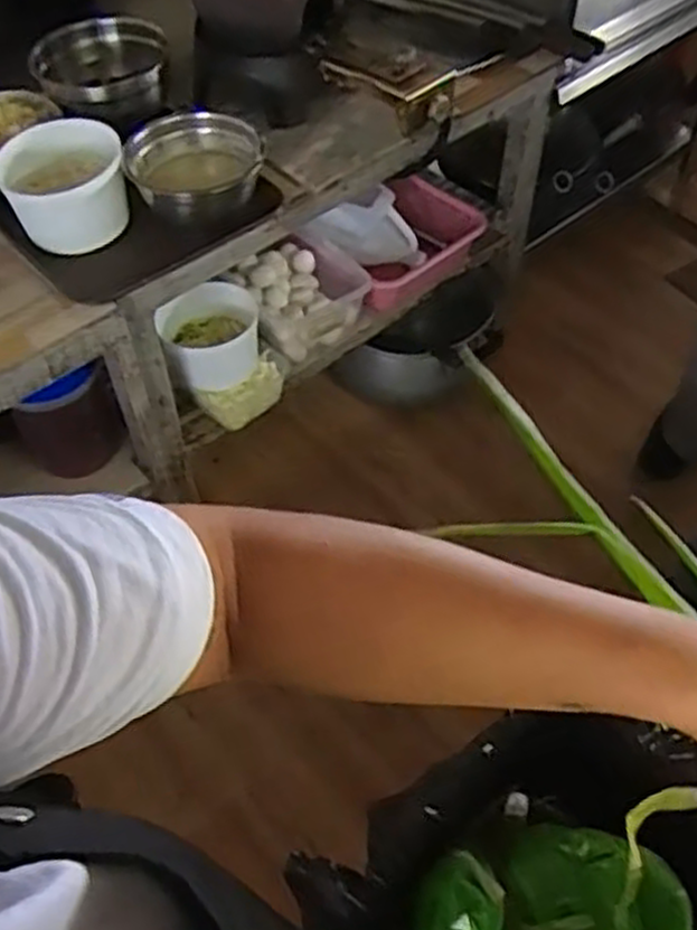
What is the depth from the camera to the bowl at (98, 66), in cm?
130.3
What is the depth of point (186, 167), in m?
1.151
